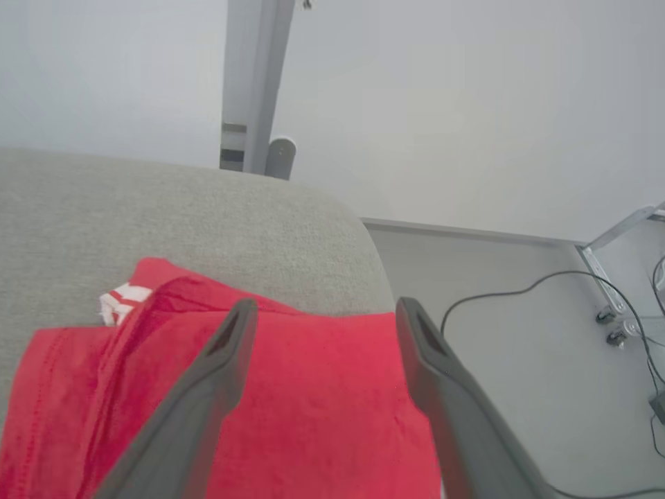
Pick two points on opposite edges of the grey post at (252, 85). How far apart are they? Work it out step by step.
Real size: about 7.2 cm
Edge pixels: (223, 83), (279, 87)
Size in the image = sqrt((279 - 223)^2 + (87 - 83)^2) = 56 px
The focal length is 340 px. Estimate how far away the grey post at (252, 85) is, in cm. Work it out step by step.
Distance = focal length * real size / size in the image = 340 * 7.2 / 56 = 43.7 cm
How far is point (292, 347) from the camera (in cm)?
21.7
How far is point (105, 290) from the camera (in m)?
0.241
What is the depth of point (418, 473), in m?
0.201
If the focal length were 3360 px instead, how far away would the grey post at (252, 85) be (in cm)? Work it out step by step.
Distance = focal length * real size / size in the image = 3360 * 7.2 / 56 = 432.0 cm
